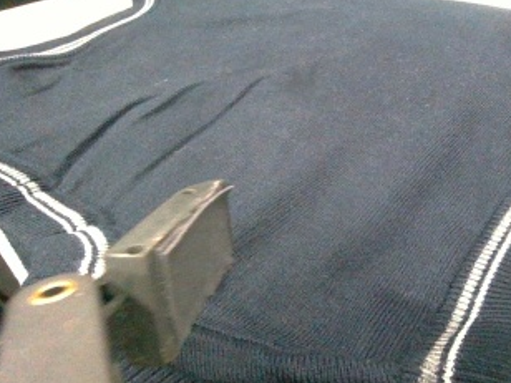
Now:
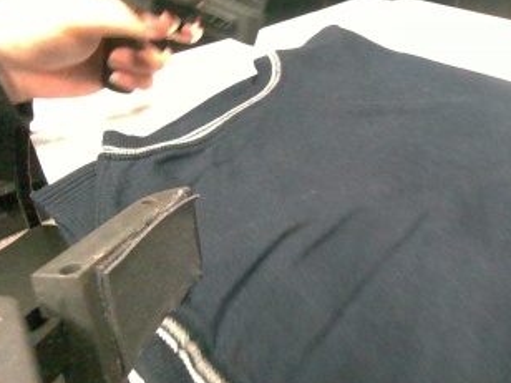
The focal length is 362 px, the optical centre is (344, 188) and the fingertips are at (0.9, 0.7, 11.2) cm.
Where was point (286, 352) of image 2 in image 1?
[118, 181]
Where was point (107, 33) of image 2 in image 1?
out of view
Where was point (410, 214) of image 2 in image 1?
[244, 83]
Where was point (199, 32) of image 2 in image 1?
out of view
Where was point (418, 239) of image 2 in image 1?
[247, 98]
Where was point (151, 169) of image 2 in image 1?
[5, 72]
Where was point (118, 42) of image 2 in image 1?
out of view
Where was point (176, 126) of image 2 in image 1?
[39, 43]
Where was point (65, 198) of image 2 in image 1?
out of view
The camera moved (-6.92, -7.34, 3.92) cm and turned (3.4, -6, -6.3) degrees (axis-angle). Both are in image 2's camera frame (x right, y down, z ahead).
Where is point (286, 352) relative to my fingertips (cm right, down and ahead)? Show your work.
In image 1: (118, 181)
Lens distortion: small
Corrected for the turn = (118, 181) rotated by (-3.4, 6, 6.3) degrees = (169, 181)
Parallax in y = 181 - 352 = -171 px
Pixels from centre = 181 - 188 = -7 px
Depth = (focal length * move down - pixels from centre * move ahead) / parallax = (362 * (-7.34) - (-7) * 3.92) / (-171) = (-2657.08 - (-27.44)) / (-171) = -2629.64 / (-171) = 15.4 cm
Right of the camera = (x - centre x) * depth / focal length = (286 - 344) * 15.4 / 362 = -2.5 cm
Down from the camera = (y - centre y) * depth / focal length = (352 - 188) * 15.4 / 362 = 7.0 cm
From the fingertips = (right, down, depth) - fingertips = (-2.5, 7.0, 15.4) - (0.9, 0.7, 11.2) = (-3.4, 6.3, 4.2) cm
Between the fingers? no
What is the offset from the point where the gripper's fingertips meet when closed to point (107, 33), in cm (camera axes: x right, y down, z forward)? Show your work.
In image 1: out of view, so can't triangulate
Depth by eye ~ 24.4 cm
Right of the camera ~ -16.2 cm
Down from the camera ~ -10.6 cm
From the fingertips = (right, down, depth) - fingertips = (-16.2, -10.6, 24.4) - (0.9, 0.7, 11.2) = (-17.1, -11.3, 13.2) cm
Between the fingers? no
